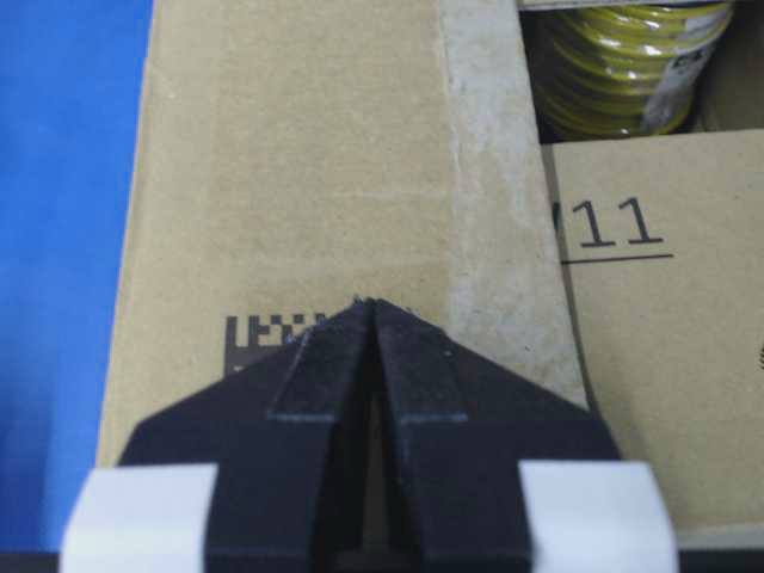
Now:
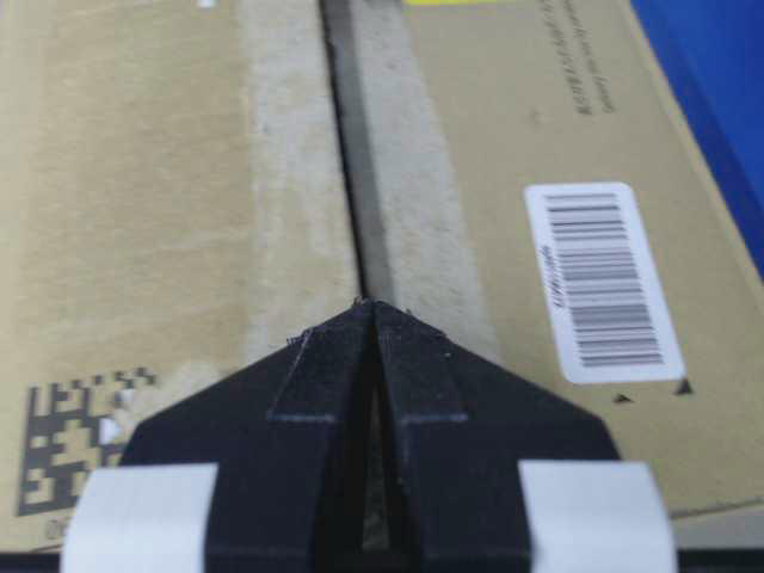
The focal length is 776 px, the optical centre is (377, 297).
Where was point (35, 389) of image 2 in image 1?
[233, 319]
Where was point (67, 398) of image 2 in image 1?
[267, 332]
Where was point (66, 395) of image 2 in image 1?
[266, 329]
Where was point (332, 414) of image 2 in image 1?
on the gripper
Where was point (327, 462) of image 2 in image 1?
on the gripper
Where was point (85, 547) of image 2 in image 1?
on the gripper
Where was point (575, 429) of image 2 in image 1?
on the gripper
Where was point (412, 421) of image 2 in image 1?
on the gripper
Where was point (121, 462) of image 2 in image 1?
on the gripper
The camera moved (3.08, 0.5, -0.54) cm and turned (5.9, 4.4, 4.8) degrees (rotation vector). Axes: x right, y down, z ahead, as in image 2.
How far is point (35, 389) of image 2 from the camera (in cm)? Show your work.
In image 1: (233, 319)
Lens distortion: small
With the camera's turn undone = (233, 319) rotated by (-5.9, -4.4, -4.8) degrees = (175, 415)
Shift in x = 175 - 35 = 140 px
Pixels from centre = 175 - 377 = -202 px
Depth = (focal length · move right - pixels from centre · move ahead) / shift = (776 · 3.08 - (-202) · (-0.54)) / 140 = (2390.08 - 109.08) / 140 = 2281 / 140 = 16.3 cm
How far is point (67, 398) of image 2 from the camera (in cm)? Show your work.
In image 1: (267, 332)
Lens distortion: small
With the camera's turn undone = (267, 332) rotated by (-5.9, -4.4, -4.8) degrees = (211, 426)
Shift in x = 211 - 67 = 144 px
Pixels from centre = 211 - 377 = -166 px
Depth = (focal length · move right - pixels from centre · move ahead) / shift = (776 · 3.08 - (-166) · (-0.54)) / 144 = (2390.08 - 89.64) / 144 = 2300.44 / 144 = 16.0 cm
